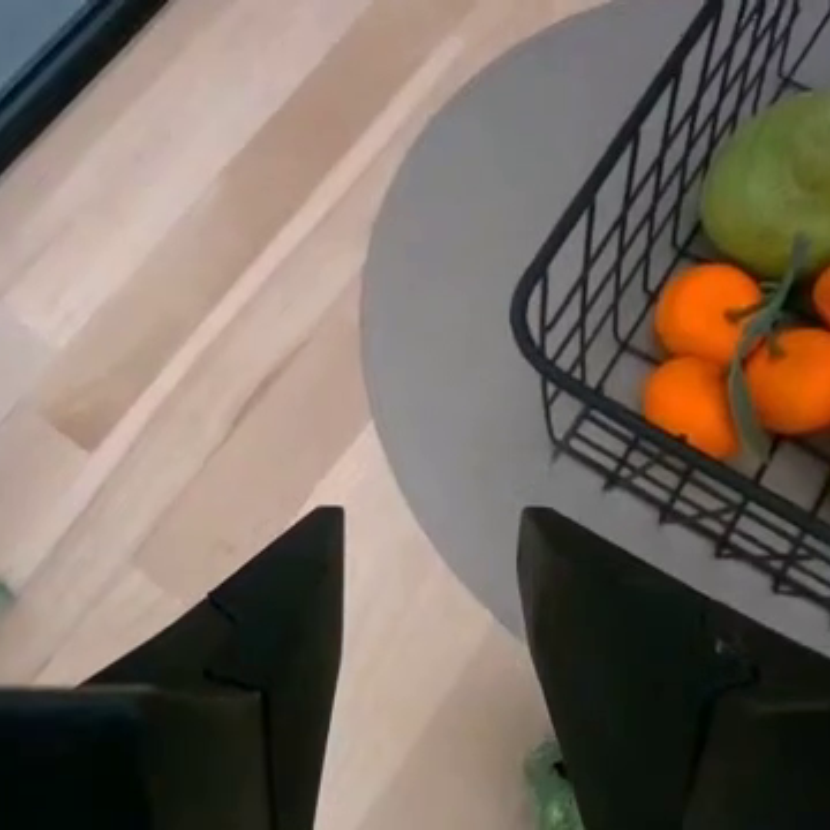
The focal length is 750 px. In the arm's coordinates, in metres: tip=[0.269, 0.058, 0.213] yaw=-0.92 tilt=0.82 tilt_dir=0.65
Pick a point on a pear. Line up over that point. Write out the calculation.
Pear: at (815, 174)
Going straight down, the gripper lands at: (384, 709)
Gap right in the picture ≈ 0.161 m
Gap up in the picture ≈ 0.177 m
Picture right, in the arm's axes = (cos(yaw), sin(yaw)) = (cos(-0.92), sin(-0.92)) = (0.606, -0.796)
Picture up, in the arm's axes = (-sin(yaw), cos(yaw)) = (0.796, 0.606)
Move = gap right × picture right + gap up × picture up = 0.161 × (0.606, -0.796) + 0.177 × (0.796, 0.606) = (0.238, -0.021) m
Target = tip + move = (0.269, 0.058) + (0.238, -0.021) = (0.507, 0.037) m
Length of the move = √(0.238² + (-0.021)²) = 0.239 m
Lined up before moving (within 0.02 m)? 0.239 ≥ 0.02, so no
